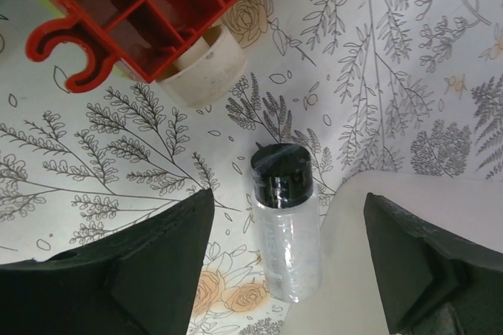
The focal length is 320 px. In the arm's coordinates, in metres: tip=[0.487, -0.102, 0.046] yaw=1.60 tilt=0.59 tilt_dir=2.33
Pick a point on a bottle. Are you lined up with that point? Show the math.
Bottle: pixel (285, 198)
Spot straight below the gripper: (288, 200)
Error right in the image ≈ -0.001 m
Error up in the image ≈ 0.001 m
Image right, in the arm's axes = (cos(yaw), sin(yaw)) = (cos(1.60), sin(1.60)) = (-0.029, 1.000)
Image up, in the arm's axes = (-sin(yaw), cos(yaw)) = (-1.000, -0.029)
Move = error right × image right + error up × image up = -0.001 × (-0.029, 1.000) + 0.001 × (-1.000, -0.029) = (-0.001, -0.001) m
Target = tip + move = (0.487, -0.102) + (-0.001, -0.001) = (0.486, -0.103) m
Length of the move = √((-0.001)² + (-0.001)²) = 0.001 m
Lined up (within 0.02 m)? 0.001 < 0.02, so yes
